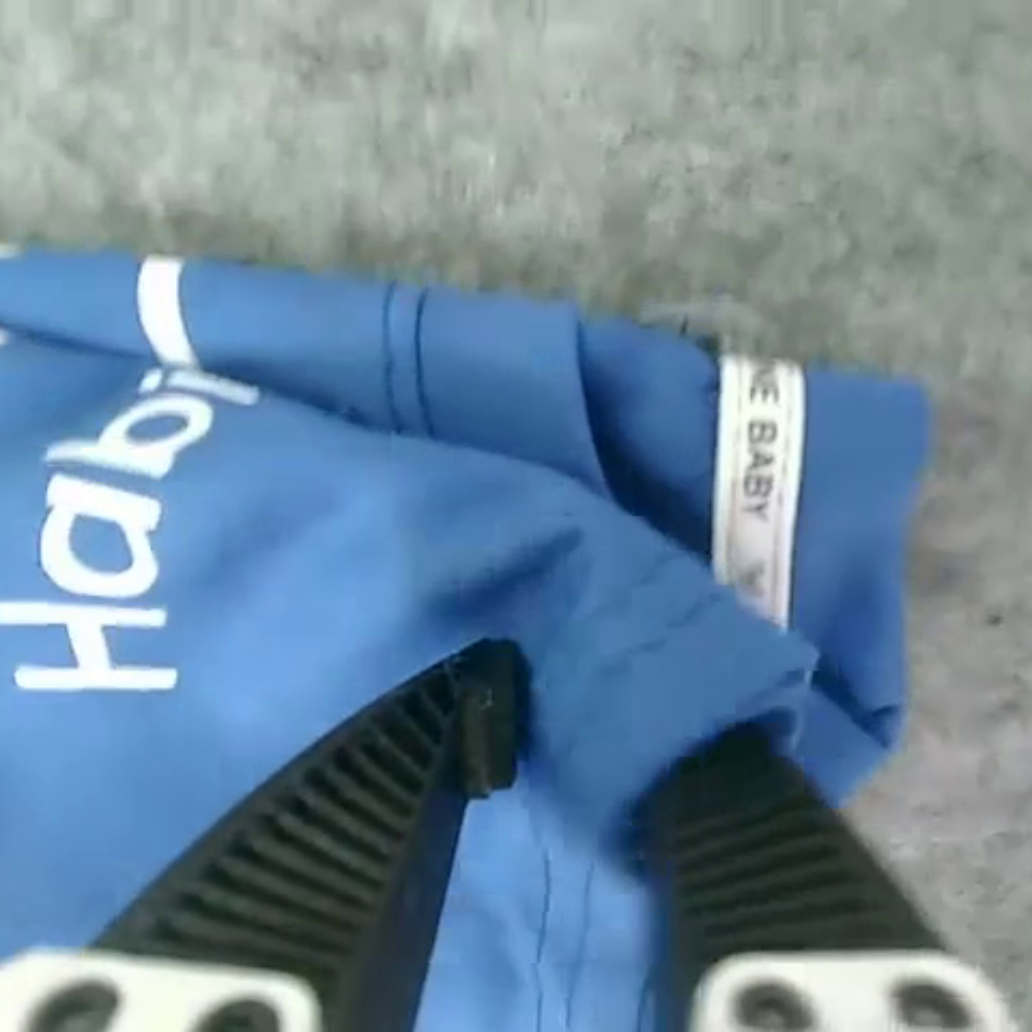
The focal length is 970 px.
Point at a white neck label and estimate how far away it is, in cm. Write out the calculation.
Pixel: (757, 484)
Endpoints: (715, 488), (799, 491)
Apparent size = sqrt((799 - 715)**2 + (491 - 488)**2) = 84 px
Physical size ~ 1.2 cm
Distance from the camera = focal length * physical size / apparent size = 970 * 1.2 / 84 = 13.9 cm
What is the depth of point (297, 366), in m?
0.12
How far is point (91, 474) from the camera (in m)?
0.12
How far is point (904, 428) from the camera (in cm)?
12.9
